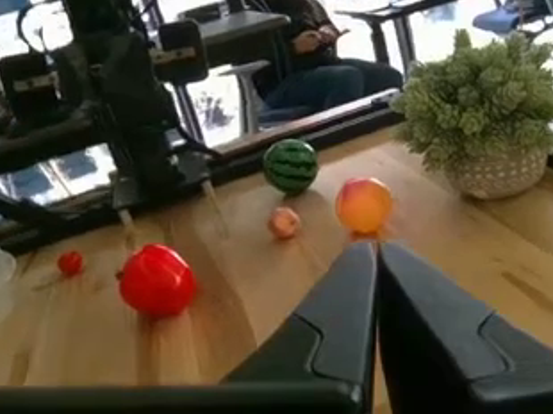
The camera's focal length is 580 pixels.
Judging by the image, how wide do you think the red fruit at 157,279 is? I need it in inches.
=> Around 2.4 inches, I'd say.
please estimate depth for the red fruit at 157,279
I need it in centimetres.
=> The depth is 46.5 centimetres.
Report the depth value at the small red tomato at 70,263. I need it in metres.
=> It's about 0.611 metres away.
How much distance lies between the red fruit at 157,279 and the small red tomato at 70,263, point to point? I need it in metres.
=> roughly 0.199 metres
